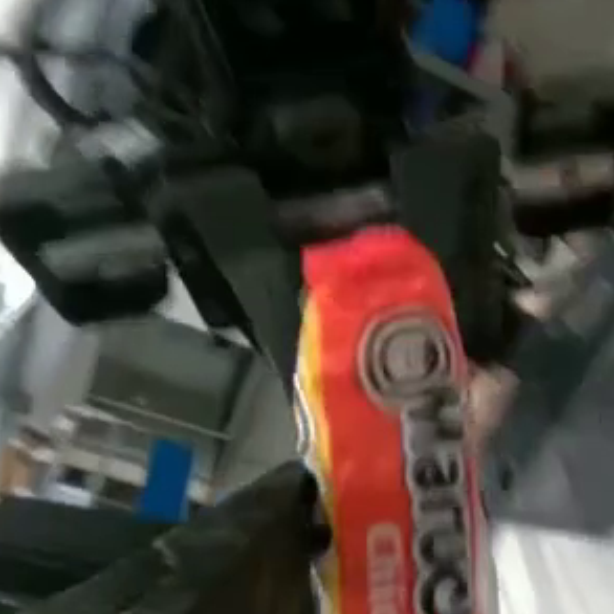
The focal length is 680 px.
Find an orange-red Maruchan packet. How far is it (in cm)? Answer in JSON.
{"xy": [407, 594], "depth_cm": 10.0}
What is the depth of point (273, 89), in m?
0.19
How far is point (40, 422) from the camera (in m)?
4.69
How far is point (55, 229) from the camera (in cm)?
18.6
